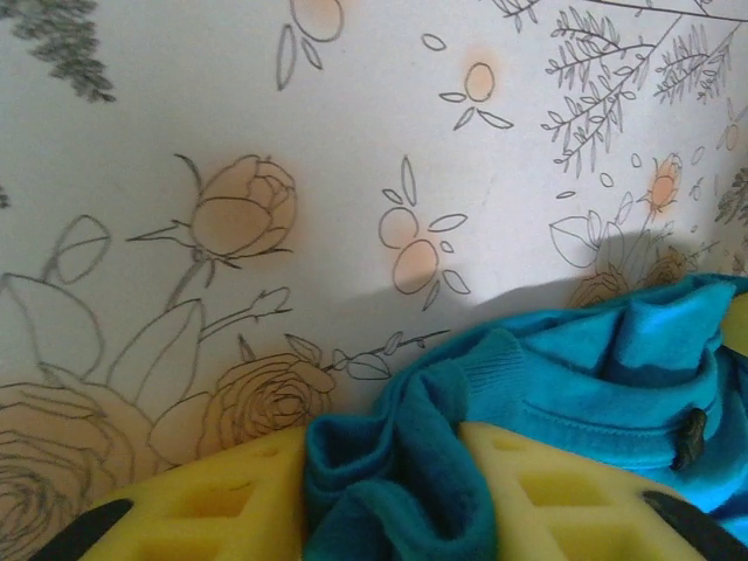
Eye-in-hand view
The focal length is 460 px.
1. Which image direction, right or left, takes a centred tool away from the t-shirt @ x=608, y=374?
left
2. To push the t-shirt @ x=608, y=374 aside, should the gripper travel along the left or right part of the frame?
right
